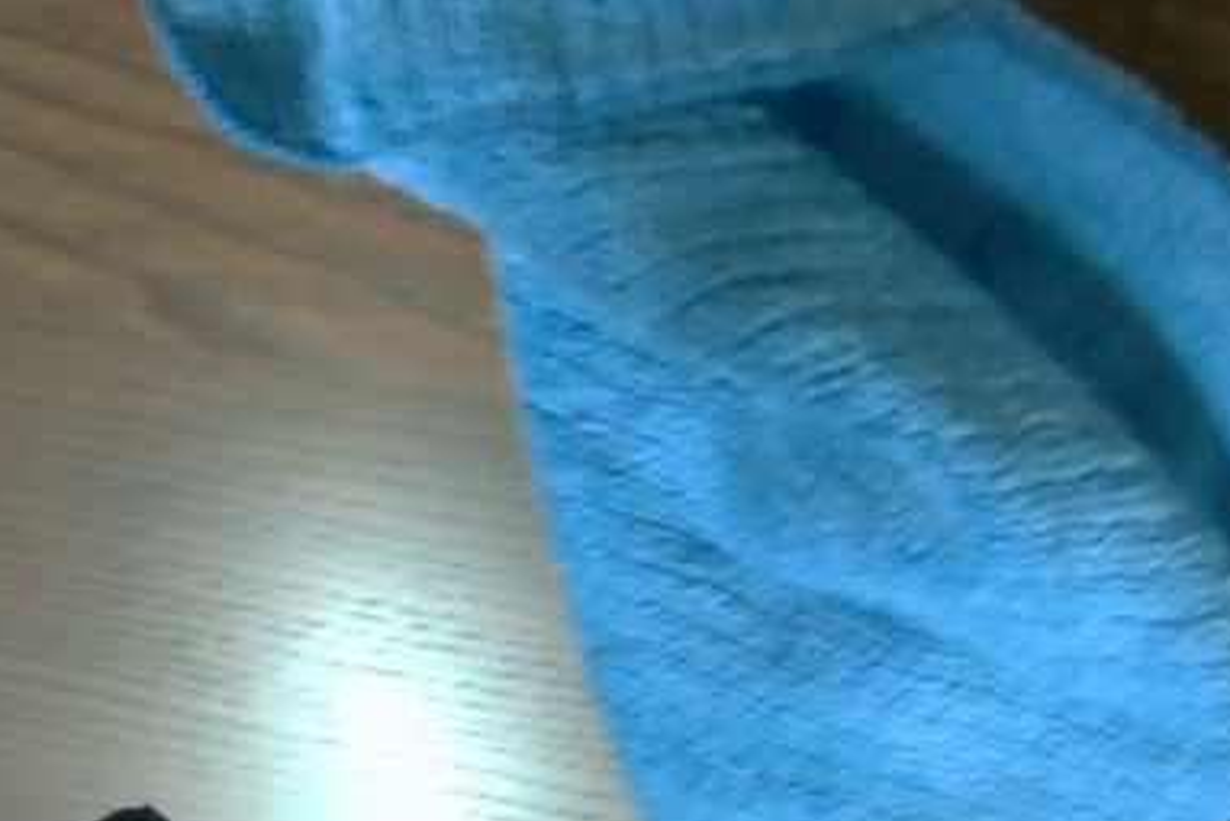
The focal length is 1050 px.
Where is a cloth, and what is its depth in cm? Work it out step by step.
Location: (1048, 574)
Opposite edges: (558, 555), (1225, 165)
Apparent size = sqrt((1225 - 558)^2 + (555 - 165)^2) = 773 px
Real size ≈ 14.3 cm
Depth = focal length * real size / apparent size = 1050 * 14.3 / 773 = 19.4 cm
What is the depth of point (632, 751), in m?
0.218
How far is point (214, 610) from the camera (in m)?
0.220
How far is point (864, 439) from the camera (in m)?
0.190
